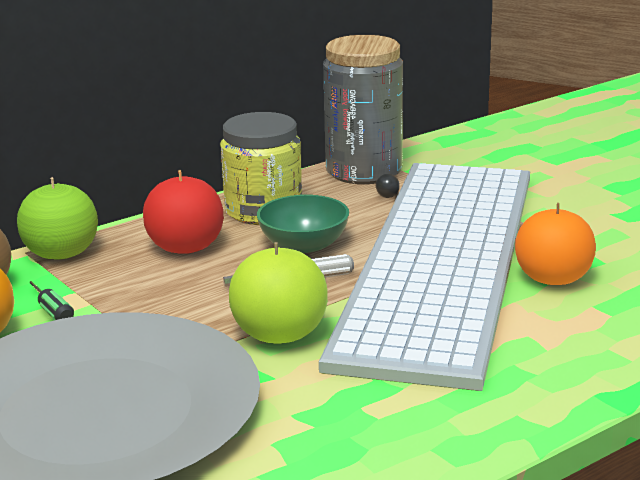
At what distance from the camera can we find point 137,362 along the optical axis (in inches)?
37.07

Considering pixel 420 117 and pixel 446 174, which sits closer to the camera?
pixel 446 174

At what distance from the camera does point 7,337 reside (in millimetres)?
956

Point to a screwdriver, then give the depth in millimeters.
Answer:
(53,303), 1010 millimeters

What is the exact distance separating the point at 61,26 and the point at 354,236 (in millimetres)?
550

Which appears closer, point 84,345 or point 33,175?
point 84,345

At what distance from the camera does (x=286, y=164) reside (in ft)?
3.823

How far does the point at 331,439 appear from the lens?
84.6 cm

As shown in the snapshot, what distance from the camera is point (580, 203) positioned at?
1.221 meters

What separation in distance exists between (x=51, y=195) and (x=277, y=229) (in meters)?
0.215

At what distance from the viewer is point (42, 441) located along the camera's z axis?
33.25 inches

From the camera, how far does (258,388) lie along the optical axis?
877 mm

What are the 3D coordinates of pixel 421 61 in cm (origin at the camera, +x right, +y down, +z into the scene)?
(16.1, -28.4, 185.2)

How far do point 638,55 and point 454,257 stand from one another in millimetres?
2638

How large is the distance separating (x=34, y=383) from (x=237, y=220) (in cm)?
34.1

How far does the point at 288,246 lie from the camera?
110.7cm

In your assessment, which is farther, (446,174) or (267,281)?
(446,174)

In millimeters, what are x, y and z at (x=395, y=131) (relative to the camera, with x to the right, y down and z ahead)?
(82, -118, 1265)
